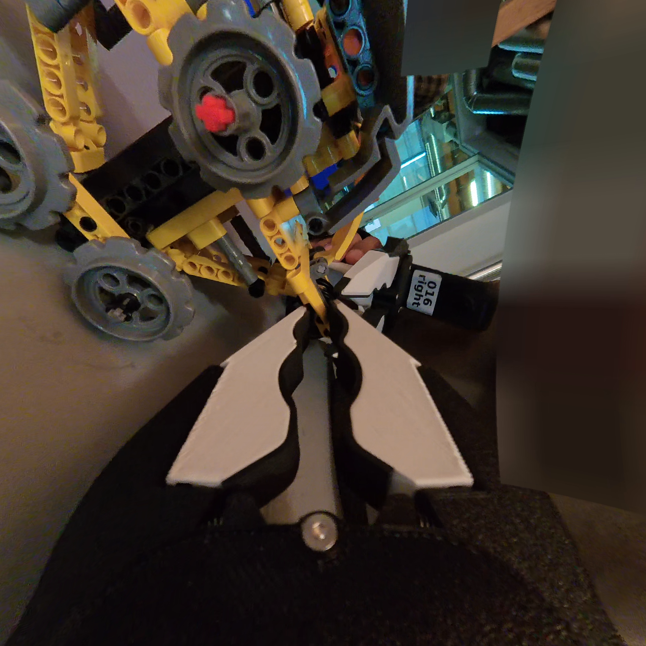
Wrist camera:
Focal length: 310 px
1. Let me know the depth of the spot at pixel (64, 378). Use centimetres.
9.5
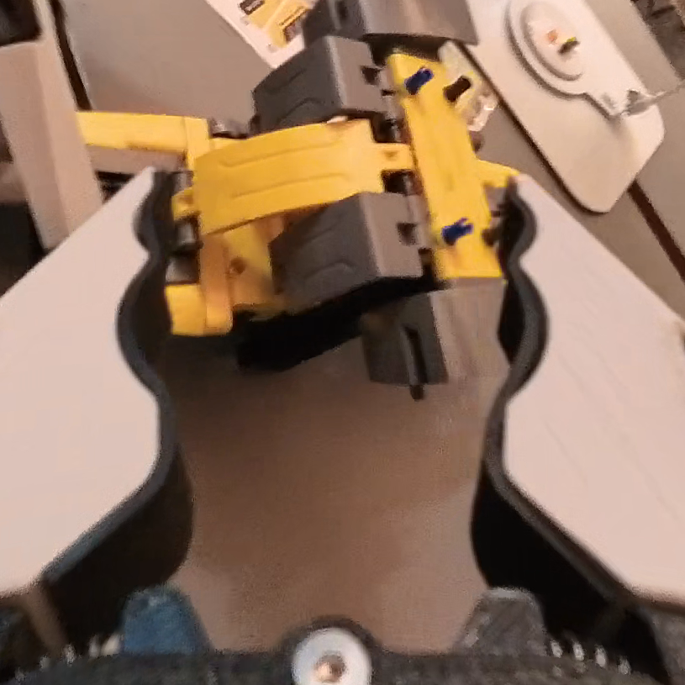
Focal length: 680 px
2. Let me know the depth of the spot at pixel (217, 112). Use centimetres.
29.9
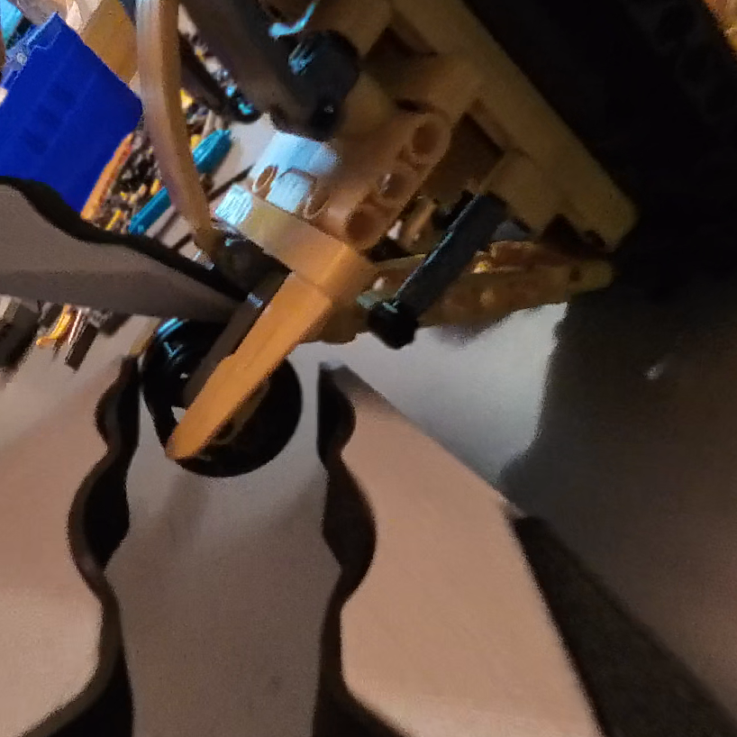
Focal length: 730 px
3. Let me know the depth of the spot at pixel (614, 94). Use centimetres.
12.9
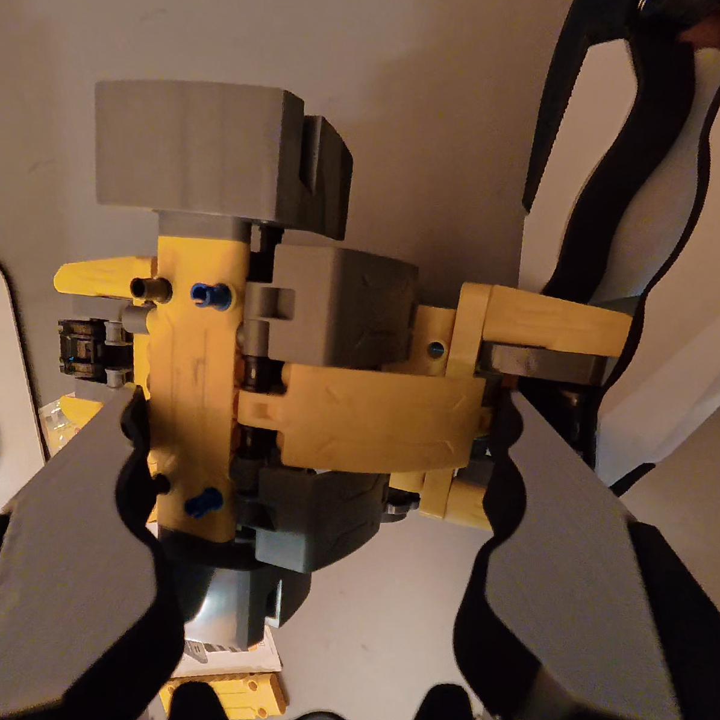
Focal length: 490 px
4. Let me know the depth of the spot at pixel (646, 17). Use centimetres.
13.1
